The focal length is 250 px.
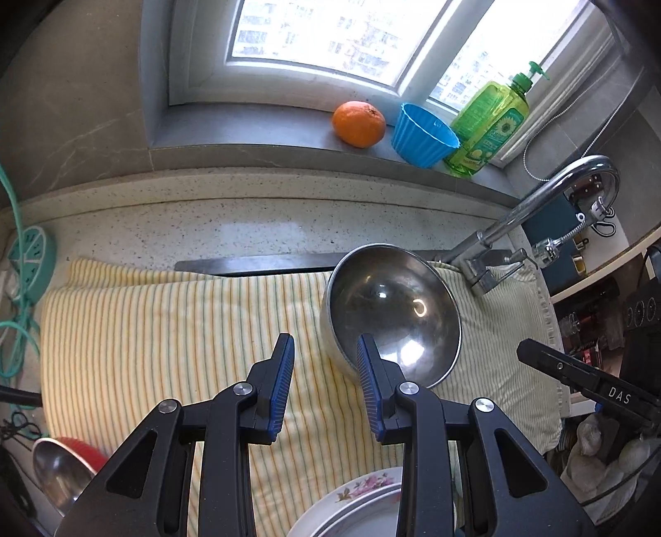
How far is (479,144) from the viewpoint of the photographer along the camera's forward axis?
0.34m

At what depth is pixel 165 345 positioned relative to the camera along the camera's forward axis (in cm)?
20.0

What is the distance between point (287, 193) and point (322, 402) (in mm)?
277

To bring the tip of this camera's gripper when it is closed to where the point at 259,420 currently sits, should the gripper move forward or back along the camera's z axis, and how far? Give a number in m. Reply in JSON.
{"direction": "back", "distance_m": 0.064}

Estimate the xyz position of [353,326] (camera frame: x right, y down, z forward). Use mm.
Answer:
(26, 48, 233)

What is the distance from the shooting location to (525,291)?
0.42 meters

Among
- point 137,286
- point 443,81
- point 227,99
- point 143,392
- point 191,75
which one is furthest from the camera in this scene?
point 443,81

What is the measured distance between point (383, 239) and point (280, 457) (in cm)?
32.9

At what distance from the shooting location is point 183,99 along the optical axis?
261 mm

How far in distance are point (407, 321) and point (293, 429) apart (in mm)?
158

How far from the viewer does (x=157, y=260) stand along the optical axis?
260mm

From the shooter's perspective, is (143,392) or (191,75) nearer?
(143,392)

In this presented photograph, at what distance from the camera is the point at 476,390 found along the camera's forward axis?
28.6cm

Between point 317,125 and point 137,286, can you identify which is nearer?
point 137,286

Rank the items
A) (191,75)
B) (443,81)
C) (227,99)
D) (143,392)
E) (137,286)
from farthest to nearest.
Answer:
(443,81) → (227,99) → (191,75) → (137,286) → (143,392)

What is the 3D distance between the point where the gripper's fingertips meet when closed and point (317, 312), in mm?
137

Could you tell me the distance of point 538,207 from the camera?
228 mm

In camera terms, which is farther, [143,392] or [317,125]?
[317,125]

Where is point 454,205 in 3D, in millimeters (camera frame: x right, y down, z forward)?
(269, -145, 470)

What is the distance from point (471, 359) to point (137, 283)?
44.5 cm

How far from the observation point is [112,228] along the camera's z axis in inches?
9.81

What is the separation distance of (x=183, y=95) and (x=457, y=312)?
456 mm

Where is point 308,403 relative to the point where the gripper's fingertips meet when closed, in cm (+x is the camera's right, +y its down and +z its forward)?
(-1.7, 8.9, 9.1)

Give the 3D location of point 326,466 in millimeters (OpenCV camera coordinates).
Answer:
(0, 189, 197)

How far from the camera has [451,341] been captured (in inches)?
8.90

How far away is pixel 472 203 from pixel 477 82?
27.6 centimetres

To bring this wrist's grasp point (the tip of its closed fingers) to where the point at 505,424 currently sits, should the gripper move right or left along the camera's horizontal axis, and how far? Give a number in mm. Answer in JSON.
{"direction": "right", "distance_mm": 54}
